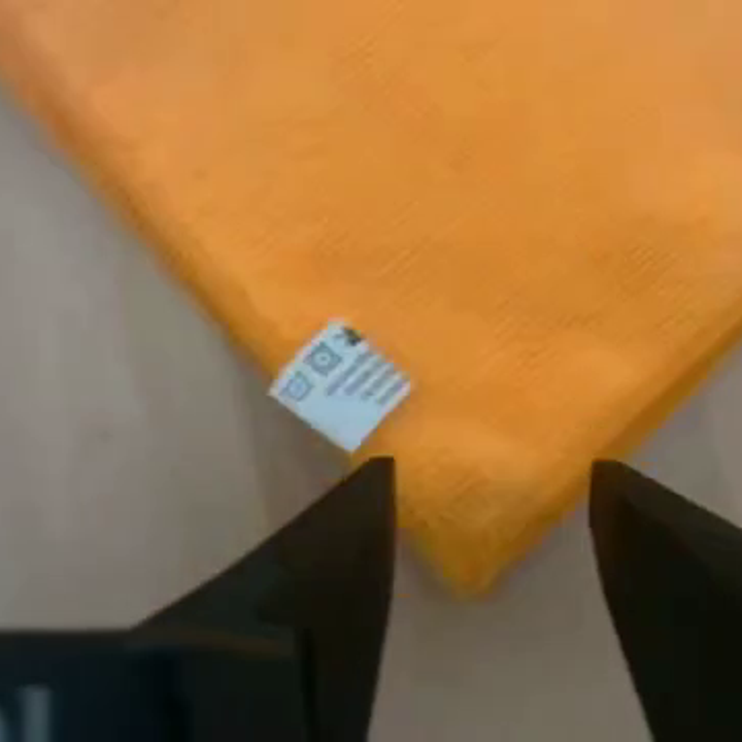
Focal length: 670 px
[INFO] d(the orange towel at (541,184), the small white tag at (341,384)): 0.062m
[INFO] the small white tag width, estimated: 0.022m
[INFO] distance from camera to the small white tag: 0.137m
